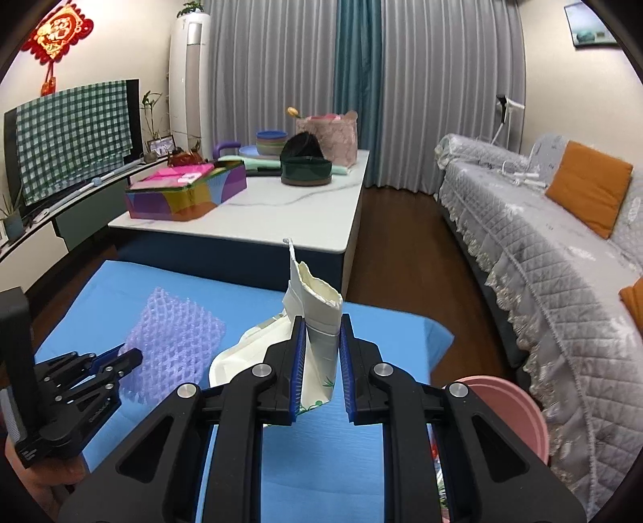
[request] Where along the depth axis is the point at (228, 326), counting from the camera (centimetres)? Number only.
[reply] 35.0
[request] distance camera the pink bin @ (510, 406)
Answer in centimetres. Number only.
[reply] 26.8
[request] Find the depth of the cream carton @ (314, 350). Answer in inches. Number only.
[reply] 4.9
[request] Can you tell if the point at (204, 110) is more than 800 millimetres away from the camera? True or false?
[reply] True
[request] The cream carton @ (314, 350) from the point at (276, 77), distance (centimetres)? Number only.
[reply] 231.4
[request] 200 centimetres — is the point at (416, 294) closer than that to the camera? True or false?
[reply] True
